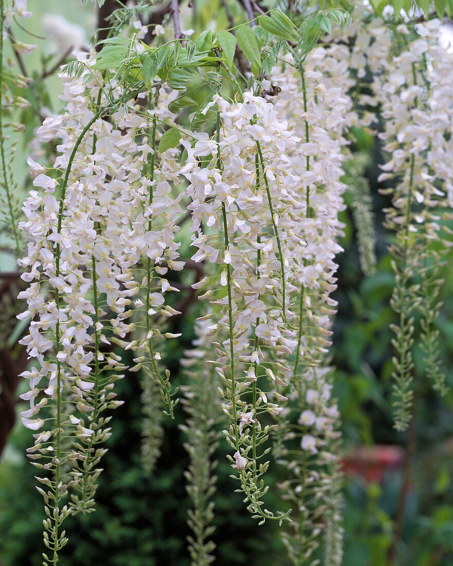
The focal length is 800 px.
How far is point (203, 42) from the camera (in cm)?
68.6
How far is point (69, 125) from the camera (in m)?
0.73
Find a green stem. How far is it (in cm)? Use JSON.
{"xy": [148, 271], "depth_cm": 68.7}
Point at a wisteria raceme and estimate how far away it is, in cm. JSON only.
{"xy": [319, 270], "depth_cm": 76.1}
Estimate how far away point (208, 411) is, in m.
0.95
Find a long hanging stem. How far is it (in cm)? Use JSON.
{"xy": [227, 243], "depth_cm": 65.3}
